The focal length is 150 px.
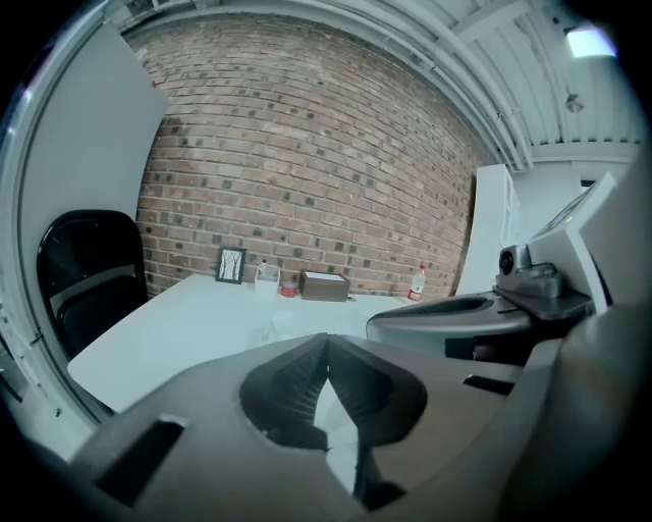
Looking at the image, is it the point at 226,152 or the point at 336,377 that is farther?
the point at 226,152

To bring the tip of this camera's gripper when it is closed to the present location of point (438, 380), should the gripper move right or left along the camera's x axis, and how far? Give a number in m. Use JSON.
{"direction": "right", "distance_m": 0.034}

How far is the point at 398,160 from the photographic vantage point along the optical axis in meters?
0.748

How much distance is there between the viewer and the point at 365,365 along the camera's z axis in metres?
0.066

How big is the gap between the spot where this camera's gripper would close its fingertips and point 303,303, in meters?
0.494

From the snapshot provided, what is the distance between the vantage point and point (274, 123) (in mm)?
537

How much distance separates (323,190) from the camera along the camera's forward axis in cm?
66.5

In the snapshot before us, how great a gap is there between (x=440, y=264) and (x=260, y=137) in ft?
4.528

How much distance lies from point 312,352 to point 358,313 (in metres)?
0.549

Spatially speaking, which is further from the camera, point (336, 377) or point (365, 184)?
point (365, 184)

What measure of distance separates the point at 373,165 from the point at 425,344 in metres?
0.854

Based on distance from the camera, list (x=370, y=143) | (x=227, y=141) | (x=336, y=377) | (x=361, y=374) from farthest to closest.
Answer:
(x=370, y=143) → (x=227, y=141) → (x=336, y=377) → (x=361, y=374)

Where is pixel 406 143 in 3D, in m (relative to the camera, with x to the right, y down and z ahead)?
(0.492, -0.705, 0.742)

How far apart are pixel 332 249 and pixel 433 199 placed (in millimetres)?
793

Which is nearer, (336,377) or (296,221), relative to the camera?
(336,377)

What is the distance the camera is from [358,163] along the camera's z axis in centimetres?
68.5

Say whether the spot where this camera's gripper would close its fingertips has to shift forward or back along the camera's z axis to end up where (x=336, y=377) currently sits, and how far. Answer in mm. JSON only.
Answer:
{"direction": "back", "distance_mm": 21}

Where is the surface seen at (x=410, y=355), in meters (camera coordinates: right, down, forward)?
(0.041, 0.047, 0.062)

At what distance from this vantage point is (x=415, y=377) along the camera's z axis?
0.045 metres

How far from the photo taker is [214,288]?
0.505 meters

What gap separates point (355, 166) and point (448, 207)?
82.2 centimetres

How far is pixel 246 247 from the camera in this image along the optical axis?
0.618 m

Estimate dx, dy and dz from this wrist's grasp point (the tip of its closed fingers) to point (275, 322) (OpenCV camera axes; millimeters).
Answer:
(-105, 69, 165)

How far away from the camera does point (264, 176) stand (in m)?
0.581

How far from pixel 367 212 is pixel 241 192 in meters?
0.591

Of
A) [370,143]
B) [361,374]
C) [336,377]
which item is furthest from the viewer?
[370,143]

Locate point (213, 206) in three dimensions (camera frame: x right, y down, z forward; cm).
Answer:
(-47.2, -22.0, 54.3)
